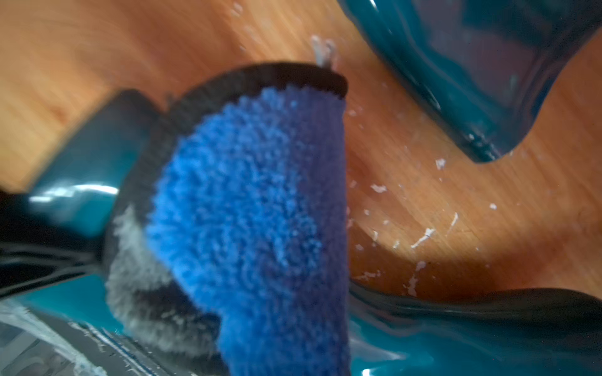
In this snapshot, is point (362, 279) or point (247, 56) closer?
point (247, 56)

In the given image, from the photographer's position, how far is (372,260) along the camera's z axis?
0.589ft

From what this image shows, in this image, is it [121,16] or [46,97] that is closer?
[121,16]

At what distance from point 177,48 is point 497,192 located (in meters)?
0.26

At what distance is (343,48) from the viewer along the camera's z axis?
143 millimetres

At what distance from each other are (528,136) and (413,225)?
3.60 inches

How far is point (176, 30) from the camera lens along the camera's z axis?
0.507ft

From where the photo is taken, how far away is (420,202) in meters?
0.16

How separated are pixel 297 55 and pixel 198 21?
0.07m

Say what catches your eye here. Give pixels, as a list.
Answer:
- cloth (254, 212)

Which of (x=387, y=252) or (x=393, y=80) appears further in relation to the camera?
(x=387, y=252)

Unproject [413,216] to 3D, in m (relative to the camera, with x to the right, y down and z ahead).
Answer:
(0.091, 0.022, 0.166)

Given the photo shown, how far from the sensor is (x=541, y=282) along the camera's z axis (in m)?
0.17

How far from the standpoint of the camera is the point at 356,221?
173 mm

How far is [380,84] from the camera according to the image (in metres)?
0.14

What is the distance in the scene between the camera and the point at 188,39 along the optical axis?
0.508ft

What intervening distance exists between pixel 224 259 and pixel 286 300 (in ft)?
0.07

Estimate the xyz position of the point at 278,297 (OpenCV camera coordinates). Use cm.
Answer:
(-0.6, 3.2, 6.6)
